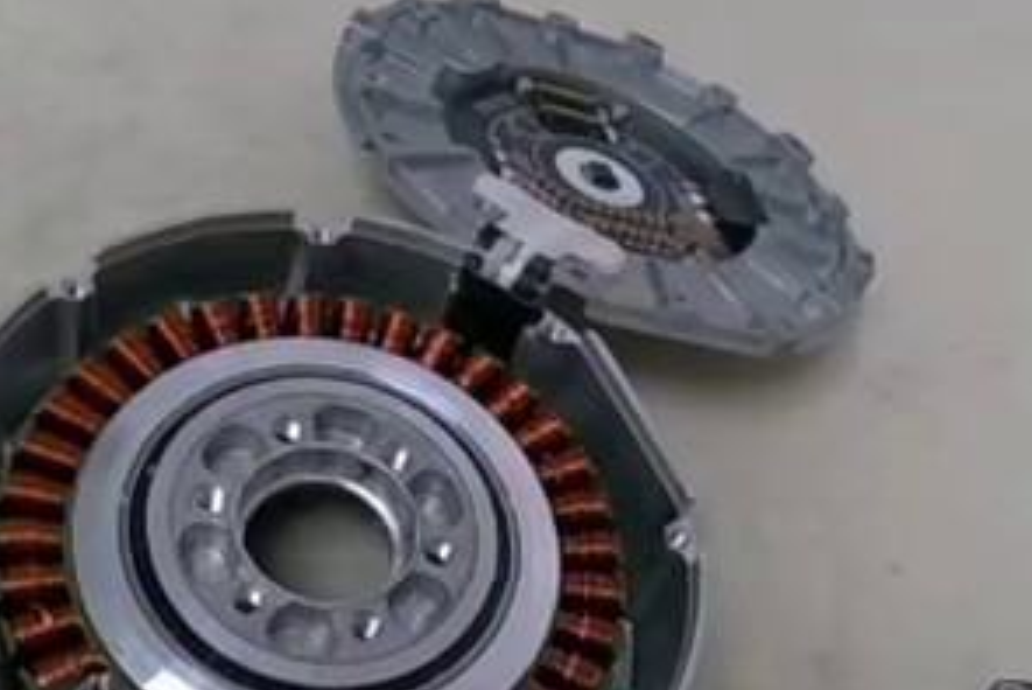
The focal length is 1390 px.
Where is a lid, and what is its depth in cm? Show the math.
Pixel: (491, 106)
Opposite edges: (352, 24), (849, 310)
Size in pixels = sqrt((849 - 352)^2 + (310 - 24)^2) = 573 px
Physical size: about 7.8 cm
Distance from the camera = focal length * physical size / size in pixels = 1390 * 7.8 / 573 = 18.9 cm
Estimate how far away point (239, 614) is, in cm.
13.4
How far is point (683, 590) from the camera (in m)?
0.14
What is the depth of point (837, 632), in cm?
17.3
